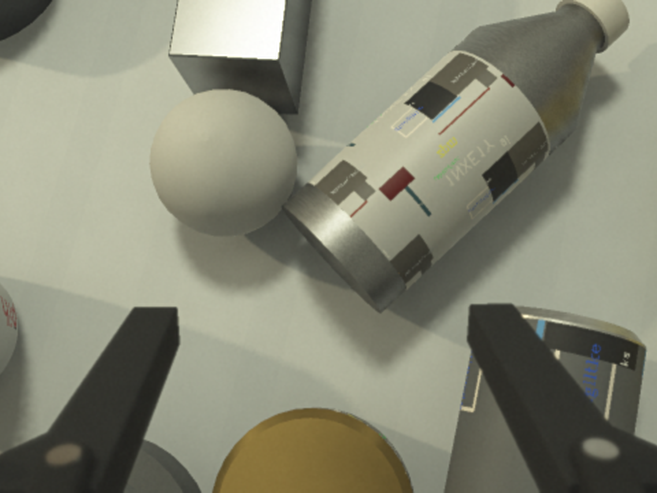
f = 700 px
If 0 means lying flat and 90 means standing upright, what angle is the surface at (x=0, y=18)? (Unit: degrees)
90

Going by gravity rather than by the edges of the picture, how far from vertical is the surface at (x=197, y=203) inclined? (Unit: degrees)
40

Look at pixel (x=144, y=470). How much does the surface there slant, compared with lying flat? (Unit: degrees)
0

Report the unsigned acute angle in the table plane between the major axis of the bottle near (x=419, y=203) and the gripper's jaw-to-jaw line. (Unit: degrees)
42

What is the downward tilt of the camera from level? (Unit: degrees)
76

